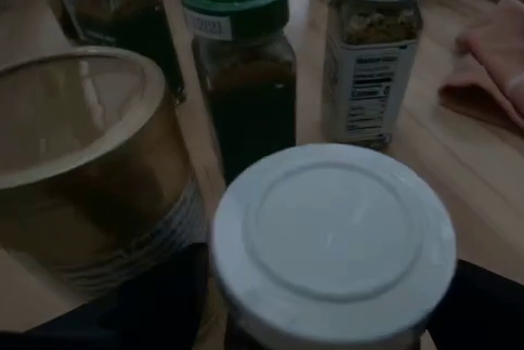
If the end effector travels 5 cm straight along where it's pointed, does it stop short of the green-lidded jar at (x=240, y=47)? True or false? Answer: True.
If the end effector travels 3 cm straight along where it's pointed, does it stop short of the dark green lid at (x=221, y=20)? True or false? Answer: True.
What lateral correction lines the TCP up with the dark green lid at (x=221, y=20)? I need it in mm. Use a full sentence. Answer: The left/right displacement of the dark green lid at (x=221, y=20) relative to the tool tip is 34 mm to the left.
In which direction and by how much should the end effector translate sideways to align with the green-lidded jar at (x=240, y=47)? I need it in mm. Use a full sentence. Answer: The off-center distance of the green-lidded jar at (x=240, y=47) from the gripper centerline is 28 mm to the left.
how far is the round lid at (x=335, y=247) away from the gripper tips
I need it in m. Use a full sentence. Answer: Right now, the round lid at (x=335, y=247) is 0.032 m from the gripper tips.
